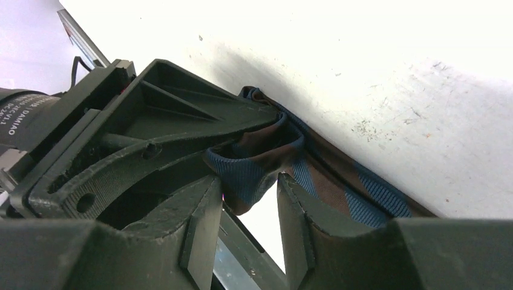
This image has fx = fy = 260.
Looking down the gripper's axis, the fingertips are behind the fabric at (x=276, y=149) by 0.9cm.
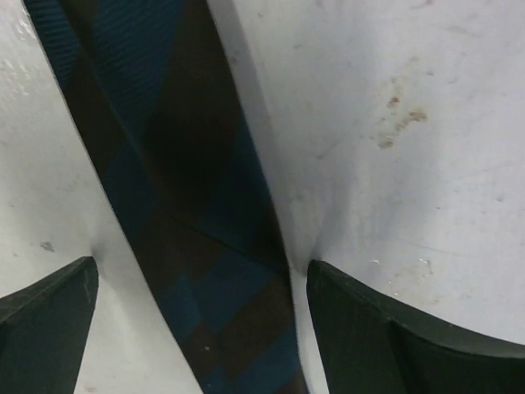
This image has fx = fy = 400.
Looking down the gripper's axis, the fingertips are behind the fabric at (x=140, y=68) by 1.7cm.
